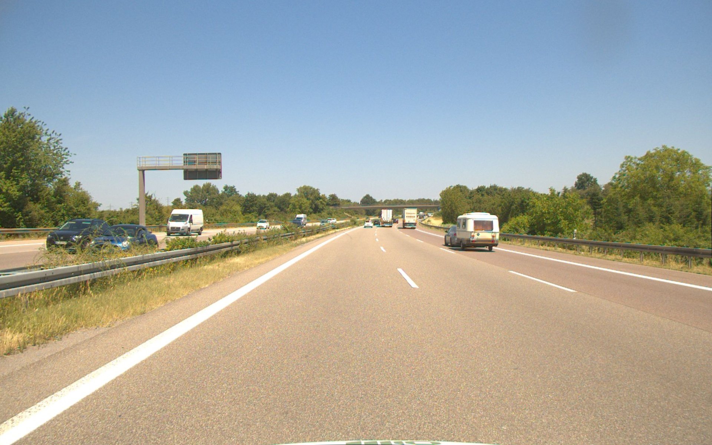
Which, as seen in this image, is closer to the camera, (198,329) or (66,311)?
(198,329)

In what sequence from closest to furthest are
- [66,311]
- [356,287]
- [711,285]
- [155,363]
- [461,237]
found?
[155,363] < [66,311] < [356,287] < [711,285] < [461,237]

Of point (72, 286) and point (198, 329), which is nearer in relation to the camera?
point (198, 329)

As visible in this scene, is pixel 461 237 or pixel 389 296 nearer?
pixel 389 296

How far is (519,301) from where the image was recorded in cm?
1207

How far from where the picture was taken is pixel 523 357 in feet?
22.9

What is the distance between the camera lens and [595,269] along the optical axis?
21.0 m

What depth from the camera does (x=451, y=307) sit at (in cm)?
1092

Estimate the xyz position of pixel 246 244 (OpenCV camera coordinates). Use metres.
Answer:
(-5.05, 1.08, 26.23)

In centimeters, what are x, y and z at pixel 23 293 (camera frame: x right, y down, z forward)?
(-498, 105, 881)

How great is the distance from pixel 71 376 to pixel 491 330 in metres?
5.46

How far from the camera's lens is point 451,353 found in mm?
7093

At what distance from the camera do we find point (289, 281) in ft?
50.3

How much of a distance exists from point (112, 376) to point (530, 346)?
4866 mm

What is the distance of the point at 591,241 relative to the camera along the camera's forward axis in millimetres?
32340

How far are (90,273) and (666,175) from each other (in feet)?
252

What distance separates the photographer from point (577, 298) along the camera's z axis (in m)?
12.6

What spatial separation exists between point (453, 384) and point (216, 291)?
8356 mm

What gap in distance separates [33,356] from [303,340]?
315 cm

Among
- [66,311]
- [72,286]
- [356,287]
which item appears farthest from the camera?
[356,287]

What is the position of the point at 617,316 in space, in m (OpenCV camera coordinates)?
(4.33, 1.58, 10.14)

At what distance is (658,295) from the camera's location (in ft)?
44.3

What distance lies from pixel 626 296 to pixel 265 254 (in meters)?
15.7
